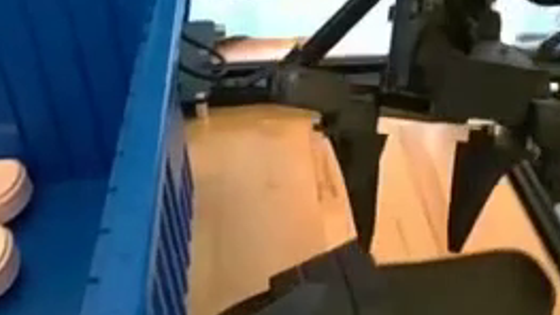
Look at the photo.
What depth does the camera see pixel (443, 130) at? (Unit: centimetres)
roughly 77.3 cm
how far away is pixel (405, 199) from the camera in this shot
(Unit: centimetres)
roughly 67.0 cm
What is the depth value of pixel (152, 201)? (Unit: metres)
roughly 0.334 m
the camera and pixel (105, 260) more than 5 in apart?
yep
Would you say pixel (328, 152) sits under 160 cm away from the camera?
yep
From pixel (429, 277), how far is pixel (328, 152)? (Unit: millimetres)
roughly 259 mm
